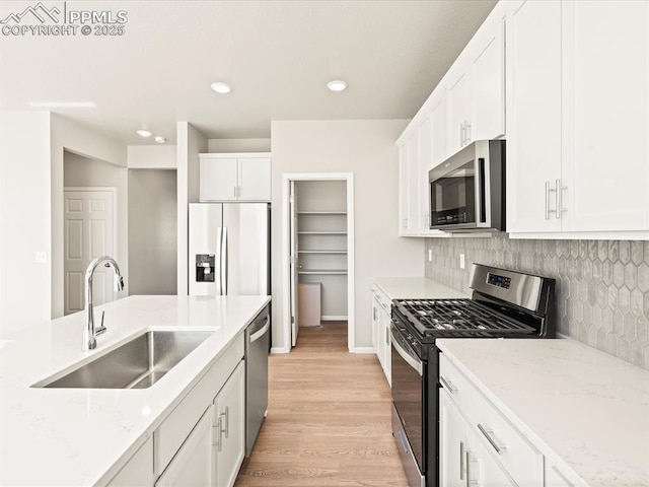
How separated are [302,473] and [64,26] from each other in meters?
3.12

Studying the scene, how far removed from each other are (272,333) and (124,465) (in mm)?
3596

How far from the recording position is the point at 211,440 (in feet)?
4.88

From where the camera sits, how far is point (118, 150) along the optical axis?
17.6 ft

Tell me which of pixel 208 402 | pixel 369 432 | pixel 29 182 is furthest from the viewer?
pixel 29 182

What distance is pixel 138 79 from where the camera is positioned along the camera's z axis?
321 cm

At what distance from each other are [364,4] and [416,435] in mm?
2320

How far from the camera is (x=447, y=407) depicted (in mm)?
1508

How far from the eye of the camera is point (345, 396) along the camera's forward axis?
3145mm

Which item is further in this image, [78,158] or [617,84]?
[78,158]

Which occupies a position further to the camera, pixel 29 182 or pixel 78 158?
pixel 78 158

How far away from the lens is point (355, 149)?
432 centimetres

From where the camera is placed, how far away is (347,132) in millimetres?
4320

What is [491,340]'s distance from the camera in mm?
1621

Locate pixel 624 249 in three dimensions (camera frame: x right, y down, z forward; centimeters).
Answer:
(110, 2, 137)

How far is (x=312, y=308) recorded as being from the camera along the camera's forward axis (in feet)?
18.5

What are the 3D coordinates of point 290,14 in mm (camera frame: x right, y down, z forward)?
(-204, -1372, 2246)

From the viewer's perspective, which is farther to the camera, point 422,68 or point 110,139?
point 110,139

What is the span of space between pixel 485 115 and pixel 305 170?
8.81 ft

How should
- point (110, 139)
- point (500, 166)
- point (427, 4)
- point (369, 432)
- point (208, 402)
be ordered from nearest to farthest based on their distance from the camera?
point (208, 402) < point (500, 166) < point (427, 4) < point (369, 432) < point (110, 139)

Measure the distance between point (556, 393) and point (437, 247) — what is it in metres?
2.87

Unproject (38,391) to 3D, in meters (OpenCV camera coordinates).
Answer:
(-0.83, 0.43, 1.08)

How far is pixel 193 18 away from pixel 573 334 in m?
2.68
